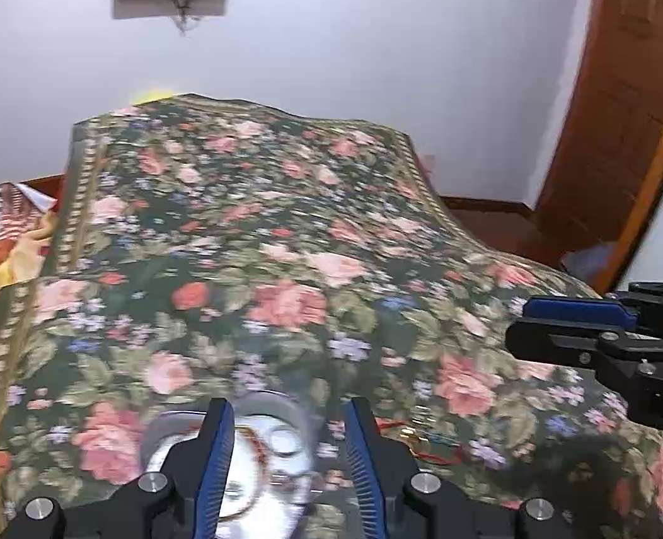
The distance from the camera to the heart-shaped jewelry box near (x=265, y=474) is 18.8 cm.
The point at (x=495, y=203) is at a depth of 221.6 cm.
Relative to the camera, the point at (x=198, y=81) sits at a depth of 130.4 cm.
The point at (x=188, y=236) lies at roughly 50.9 cm from the camera.
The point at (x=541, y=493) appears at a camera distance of 21.1 cm.
